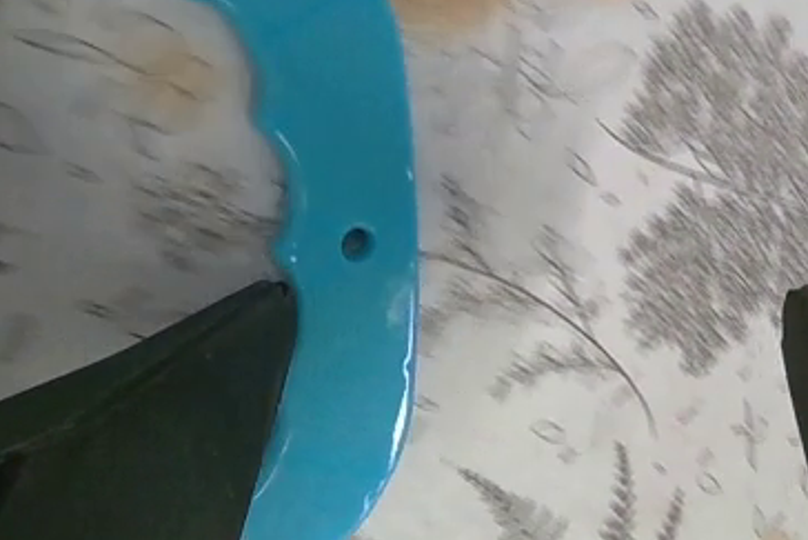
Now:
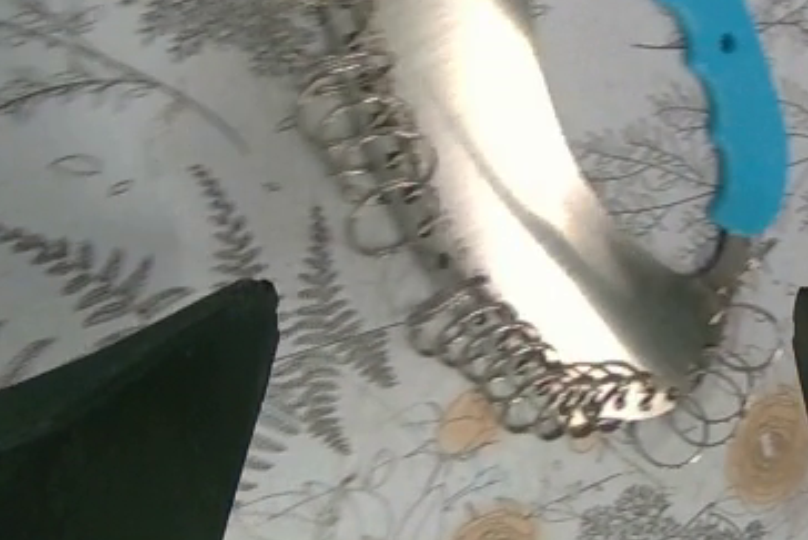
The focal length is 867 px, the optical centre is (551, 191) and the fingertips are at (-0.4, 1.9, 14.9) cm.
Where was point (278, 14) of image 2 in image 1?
[713, 324]
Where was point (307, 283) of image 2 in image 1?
out of view
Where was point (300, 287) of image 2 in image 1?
out of view
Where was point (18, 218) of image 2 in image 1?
[495, 473]
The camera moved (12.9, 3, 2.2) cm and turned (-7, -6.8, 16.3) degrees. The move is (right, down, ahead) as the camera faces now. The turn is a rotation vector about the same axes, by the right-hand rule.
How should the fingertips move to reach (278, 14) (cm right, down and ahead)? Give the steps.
Match in image 1: (713, 324)
Lens distortion: small
Without the rotation = (713, 324) rotated by (7, 6.8, -16.3) degrees = (836, 154)
Disparity in x = 836 − 278 = 558 px
Pixels from centre = 836 − 551 = 285 px
Depth = (focal length × move right − pixels from centre × move ahead) / disparity = (867 × 12.9 − 285 × 2.2) / 558 = (11184.3 − 627) / 558 = 10557.3 / 558 = 18.9 cm
Right of the camera = (x − centre x) × depth / focal length = (278 − 551) × 18.9 / 867 = -6.0 cm
Down from the camera = (y − centre y) × depth / focal length = (14 − 191) × 18.9 / 867 = -3.9 cm
Offset = (right, down, depth) − fingertips = (-6.0, -3.9, 18.9) − (-0.4, 1.9, 14.9) = (-5.6, -5.8, 4.0) cm
Between the fingers? no
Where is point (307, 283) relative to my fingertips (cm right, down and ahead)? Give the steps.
Match in image 1: out of view, so can't triangulate
Estimated depth ≈ 19.9 cm
Right of the camera = (x − centre x) × depth / focal length = (307 − 551) × 19.9 / 867 = -5.6 cm
Down from the camera = (y − centre y) × depth / focal length = (283 − 191) × 19.9 / 867 = 2.1 cm
Offset = (right, down, depth) − fingertips = (-5.6, 2.1, 19.9) − (-0.4, 1.9, 14.9) = (-5.2, 0.2, 5.0) cm
Between the fingers? no
